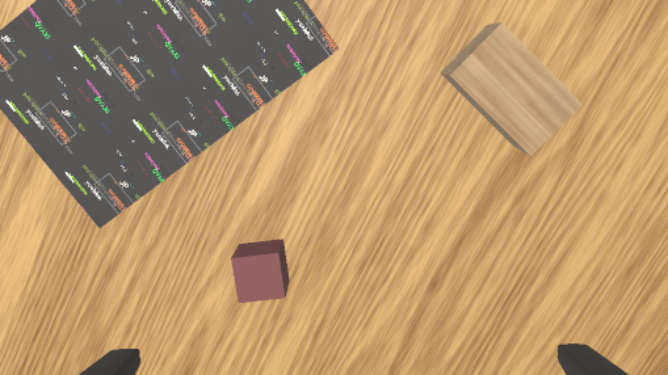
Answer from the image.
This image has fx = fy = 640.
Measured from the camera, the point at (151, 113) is 391 mm away.
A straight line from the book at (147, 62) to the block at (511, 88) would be 214 mm long.
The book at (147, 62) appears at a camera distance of 384 mm.
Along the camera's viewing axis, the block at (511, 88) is 355 mm out.
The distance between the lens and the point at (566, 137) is 400 mm.
